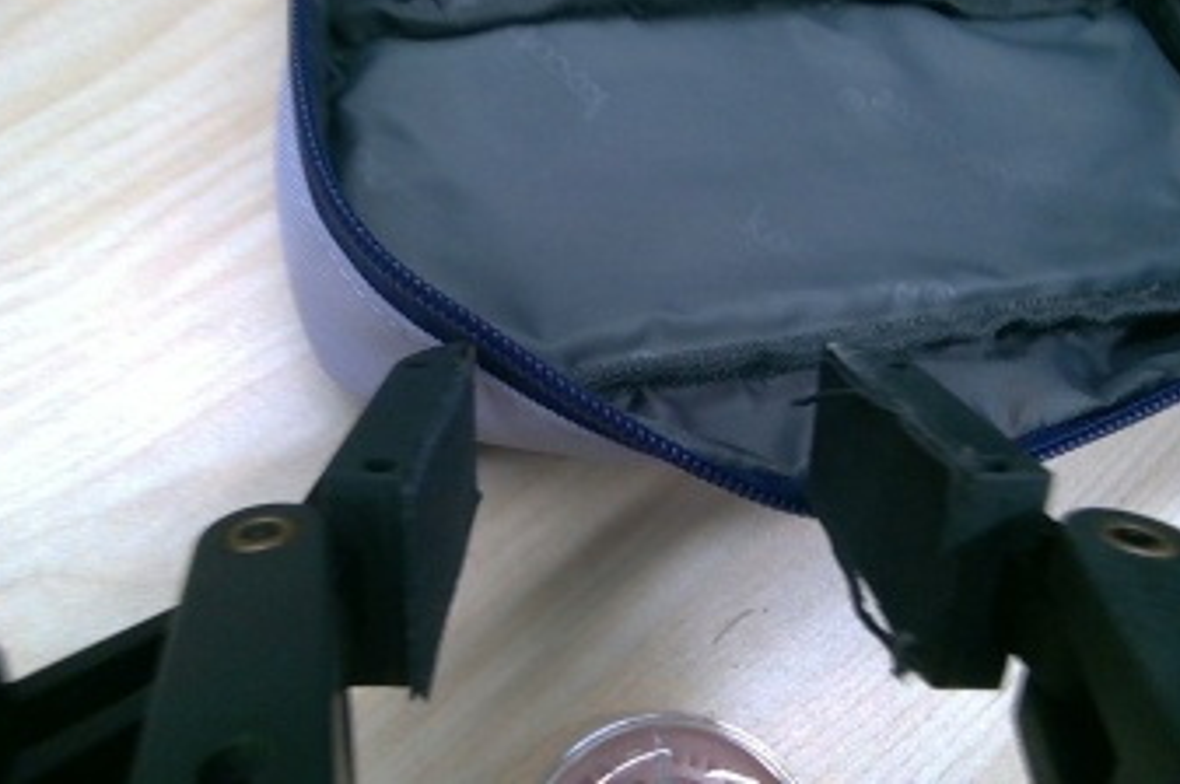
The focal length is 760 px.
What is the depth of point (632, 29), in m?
0.180
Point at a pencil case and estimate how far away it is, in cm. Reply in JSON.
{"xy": [667, 162], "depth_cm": 16.8}
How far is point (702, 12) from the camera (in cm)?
18.4
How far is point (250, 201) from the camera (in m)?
0.154
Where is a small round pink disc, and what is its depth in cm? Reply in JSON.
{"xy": [656, 747], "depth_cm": 12.1}
